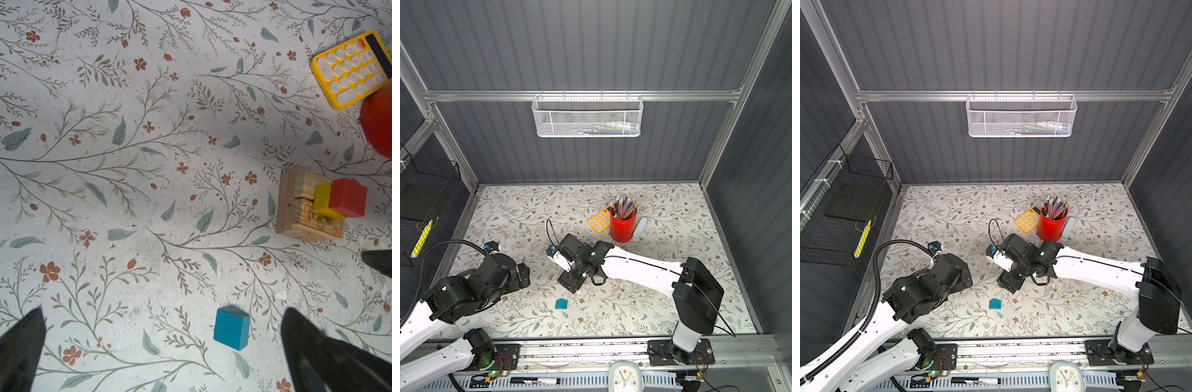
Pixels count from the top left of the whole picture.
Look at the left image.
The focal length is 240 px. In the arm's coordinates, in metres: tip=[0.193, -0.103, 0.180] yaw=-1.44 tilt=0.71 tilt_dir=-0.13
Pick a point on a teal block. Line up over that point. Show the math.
Teal block: at (232, 328)
Spot straight below the gripper: (125, 273)
Offset right in the picture ≈ 0.114 m
Offset up in the picture ≈ -0.056 m
Picture right, in the arm's axes = (cos(yaw), sin(yaw)) = (cos(-1.44), sin(-1.44)) = (0.130, -0.991)
Picture up, in the arm's axes = (-sin(yaw), cos(yaw)) = (0.991, 0.130)
Move = offset right × picture right + offset up × picture up = 0.114 × (0.130, -0.991) + (-0.056) × (0.991, 0.130) = (-0.041, -0.120) m
Target = tip + move = (0.193, -0.103) + (-0.041, -0.120) = (0.152, -0.223) m
Distance to move = √((-0.041)² + (-0.120)²) = 0.127 m
Already lined up (within 0.02 m)? 0.127 ≥ 0.02, so no
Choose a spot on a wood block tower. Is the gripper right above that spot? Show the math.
Wood block tower: at (301, 212)
Spot straight below the gripper: (125, 273)
Offset right in the picture ≈ 0.190 m
Offset up in the picture ≈ 0.059 m
Picture right, in the arm's axes = (cos(yaw), sin(yaw)) = (cos(-1.44), sin(-1.44)) = (0.130, -0.991)
Picture up, in the arm's axes = (-sin(yaw), cos(yaw)) = (0.991, 0.130)
Move = offset right × picture right + offset up × picture up = 0.190 × (0.130, -0.991) + 0.059 × (0.991, 0.130) = (0.083, -0.181) m
Target = tip + move = (0.193, -0.103) + (0.083, -0.181) = (0.276, -0.284) m
Distance to move = √(0.083² + (-0.181)²) = 0.199 m
Lined up (within 0.02 m)? 0.199 ≥ 0.02, so no
